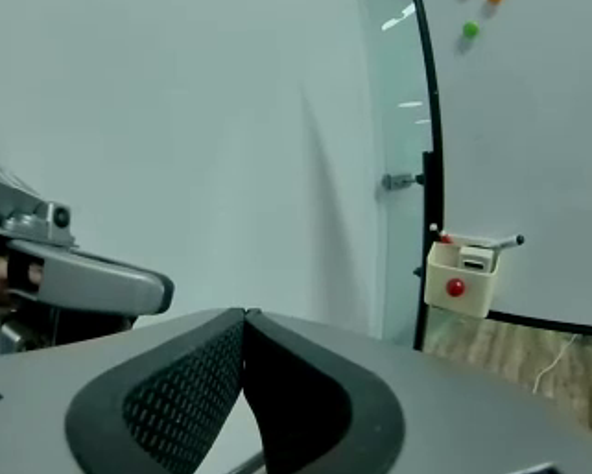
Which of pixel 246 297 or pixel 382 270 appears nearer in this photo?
pixel 246 297

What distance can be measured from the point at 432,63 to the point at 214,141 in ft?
1.728

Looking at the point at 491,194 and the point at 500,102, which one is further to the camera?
the point at 491,194

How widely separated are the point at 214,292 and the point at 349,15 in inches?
47.23

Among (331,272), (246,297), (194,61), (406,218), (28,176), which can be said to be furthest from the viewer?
(406,218)

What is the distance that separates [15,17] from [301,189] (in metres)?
0.884

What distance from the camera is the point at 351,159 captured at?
107.2 cm

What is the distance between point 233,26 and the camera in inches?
23.87

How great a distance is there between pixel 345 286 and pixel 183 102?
3.050 feet

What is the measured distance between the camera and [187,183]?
0.619m

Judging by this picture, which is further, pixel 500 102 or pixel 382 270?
pixel 382 270

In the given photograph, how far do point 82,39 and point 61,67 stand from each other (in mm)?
77

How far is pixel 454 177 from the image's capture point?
0.513 m

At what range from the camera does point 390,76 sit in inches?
46.50

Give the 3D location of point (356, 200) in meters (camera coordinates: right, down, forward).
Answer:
(0.250, -0.144, 1.139)

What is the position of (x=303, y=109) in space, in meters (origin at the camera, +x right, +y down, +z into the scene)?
(0.033, -0.410, 0.847)

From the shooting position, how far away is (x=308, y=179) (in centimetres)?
91.5

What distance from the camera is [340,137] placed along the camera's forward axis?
1.004 metres

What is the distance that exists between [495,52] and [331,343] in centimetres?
57.7

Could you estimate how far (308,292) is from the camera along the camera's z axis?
101.6 cm

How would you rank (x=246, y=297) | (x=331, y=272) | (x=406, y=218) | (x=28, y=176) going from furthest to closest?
(x=406, y=218) > (x=331, y=272) > (x=246, y=297) > (x=28, y=176)

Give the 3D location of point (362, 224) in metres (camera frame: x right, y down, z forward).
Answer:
(0.281, -0.049, 1.196)

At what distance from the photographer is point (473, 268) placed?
1.450ft
